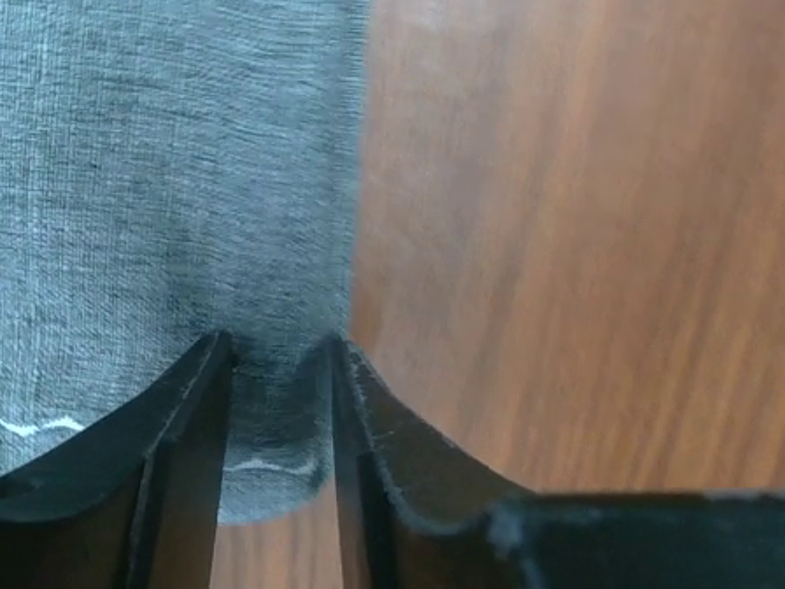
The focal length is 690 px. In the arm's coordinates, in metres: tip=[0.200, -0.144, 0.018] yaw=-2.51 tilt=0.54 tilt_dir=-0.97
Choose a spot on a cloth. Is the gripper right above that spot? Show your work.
Cloth: pixel (55, 46)
Going straight down, the gripper lands at: (280, 345)
Gap right in the image ~ -0.043 m
Gap up in the image ~ 0.063 m
Image right, in the arm's axes = (cos(yaw), sin(yaw)) = (cos(-2.51), sin(-2.51)) = (-0.807, -0.590)
Image up, in the arm's axes = (-sin(yaw), cos(yaw)) = (0.590, -0.807)
Move = gap right * image right + gap up * image up = -0.043 * (-0.807, -0.590) + 0.063 * (0.590, -0.807) = (0.072, -0.025) m
New position = tip + move = (0.200, -0.144) + (0.072, -0.025) = (0.272, -0.169) m
Length of the move = sqrt(0.072**2 + (-0.025)**2) = 0.076 m
Lined up (within 0.02 m)? 0.076 >= 0.02, so no
